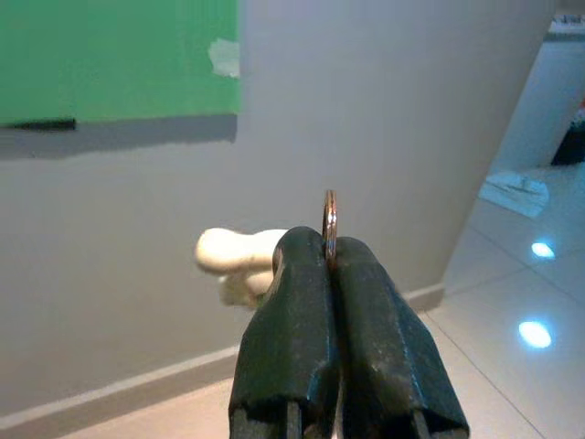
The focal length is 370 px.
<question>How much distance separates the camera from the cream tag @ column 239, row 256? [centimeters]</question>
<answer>11.0 centimeters</answer>
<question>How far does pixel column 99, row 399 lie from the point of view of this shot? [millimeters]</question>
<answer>774 millimeters</answer>
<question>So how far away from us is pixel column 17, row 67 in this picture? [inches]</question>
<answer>16.5 inches</answer>
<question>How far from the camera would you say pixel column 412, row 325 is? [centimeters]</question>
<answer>6.4 centimeters</answer>
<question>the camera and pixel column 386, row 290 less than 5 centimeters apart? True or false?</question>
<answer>false</answer>
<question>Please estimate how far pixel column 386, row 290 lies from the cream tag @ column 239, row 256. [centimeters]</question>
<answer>5.2 centimeters</answer>
